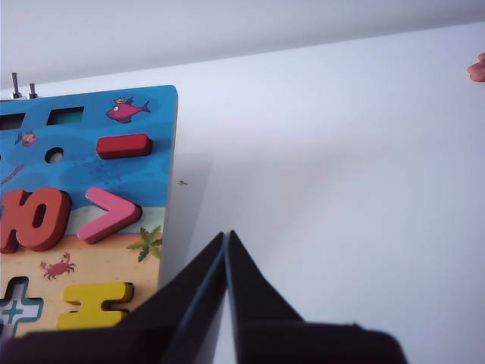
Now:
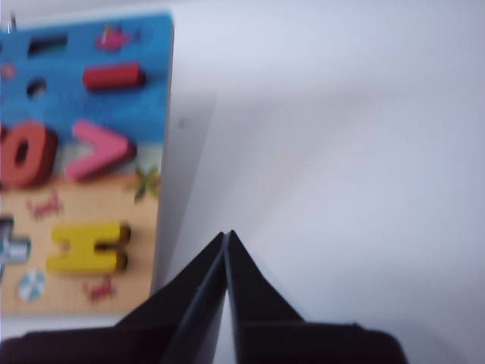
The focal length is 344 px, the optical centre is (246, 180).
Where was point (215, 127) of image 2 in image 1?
[214, 184]
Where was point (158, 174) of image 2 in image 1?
[160, 234]
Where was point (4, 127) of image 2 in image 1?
[24, 191]
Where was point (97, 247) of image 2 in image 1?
[104, 304]
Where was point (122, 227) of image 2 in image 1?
[127, 286]
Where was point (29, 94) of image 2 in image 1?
[48, 161]
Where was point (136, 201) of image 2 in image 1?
[140, 260]
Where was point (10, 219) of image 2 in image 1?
[25, 279]
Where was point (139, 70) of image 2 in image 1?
[147, 139]
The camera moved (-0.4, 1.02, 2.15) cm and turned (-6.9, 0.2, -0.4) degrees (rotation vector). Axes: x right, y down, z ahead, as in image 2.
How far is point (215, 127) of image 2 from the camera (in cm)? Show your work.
Same point in image 1: (214, 184)
Lens distortion: small
Without the rotation = (214, 184) rotated by (6.9, -0.2, 0.4) degrees = (213, 142)
Parallax in y = 142 - 127 = 15 px
Pixels from centre = 142 - 180 = -38 px
Depth = (focal length * move down - pixels from centre * move ahead) / parallax = (344 * 1.02 - (-38) * 2.15) / 15 = (350.88 - (-81.7)) / 15 = 432.58 / 15 = 28.8 cm
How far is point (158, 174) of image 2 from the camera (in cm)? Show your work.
Same point in image 1: (160, 234)
Lens distortion: small
Without the rotation = (160, 234) rotated by (6.9, -0.2, 0.4) degrees = (159, 192)
Parallax in y = 192 - 174 = 18 px
Pixels from centre = 192 - 180 = 12 px
Depth = (focal length * move down - pixels from centre * move ahead) / parallax = (344 * 1.02 - 12 * 2.15) / 18 = (350.88 - 25.8) / 18 = 325.08 / 18 = 18.1 cm
